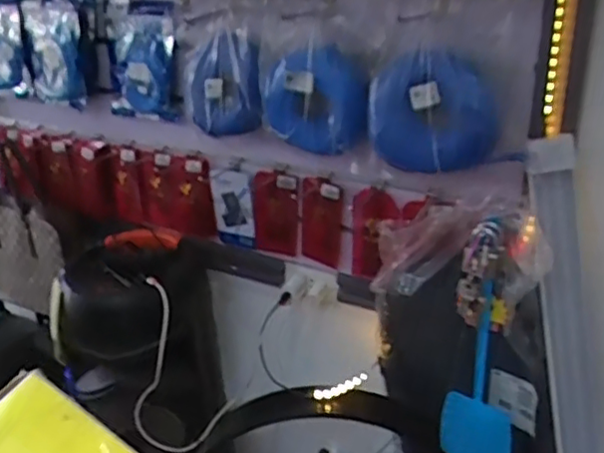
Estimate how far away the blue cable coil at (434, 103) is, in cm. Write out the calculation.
Edge pixels: (368, 114), (499, 114)
Actual size ≈ 18.7 cm
Size in the image = 499 - 368 = 131 px
Focal length ≈ 650 px
Distance = focal length × actual size / size in the image = 650 × 18.7 / 131 = 92.8 cm
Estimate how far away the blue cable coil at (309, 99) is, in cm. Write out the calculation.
Edge pixels: (326, 44), (326, 155)
Actual size ≈ 16.5 cm
Size in the image = 155 - 44 = 111 px
Distance = focal length × actual size / size in the image = 650 × 16.5 / 111 = 96.6 cm
